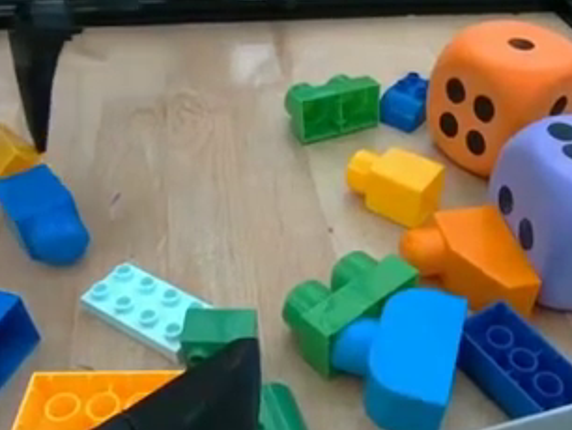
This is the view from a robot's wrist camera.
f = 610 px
<question>To slide the orange block @ (464, 251) toward the centre of the photo, which side of it should you push on, right or left?</question>
<answer>right</answer>
<question>In a left-right mirrored copy of this photo, which side shows the orange block @ (464, 251), right or left?</question>
<answer>left</answer>
